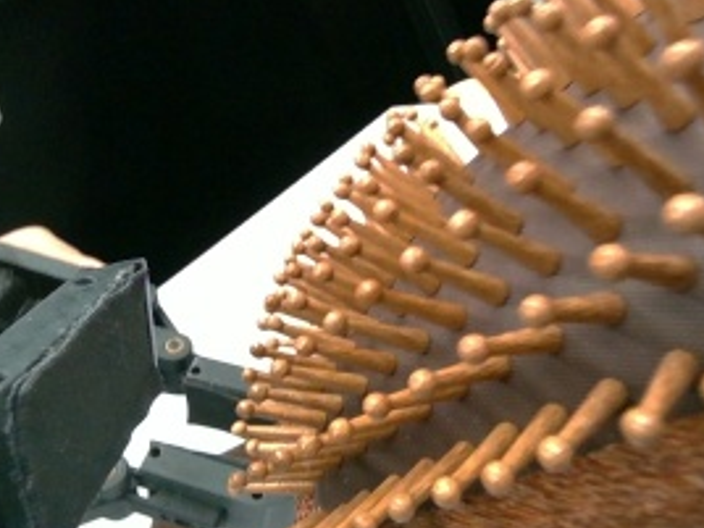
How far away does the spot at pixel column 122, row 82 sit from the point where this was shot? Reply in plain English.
The spot at pixel column 122, row 82 sits about 122cm away.

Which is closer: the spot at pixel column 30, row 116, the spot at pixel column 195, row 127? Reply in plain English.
The spot at pixel column 30, row 116, I think.

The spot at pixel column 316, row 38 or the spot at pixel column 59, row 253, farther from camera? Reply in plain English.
The spot at pixel column 316, row 38 is further away.

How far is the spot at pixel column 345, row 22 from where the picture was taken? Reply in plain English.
About 148cm from the camera.

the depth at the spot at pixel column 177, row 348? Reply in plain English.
17cm from the camera.

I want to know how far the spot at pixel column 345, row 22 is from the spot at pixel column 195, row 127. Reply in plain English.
roughly 49cm

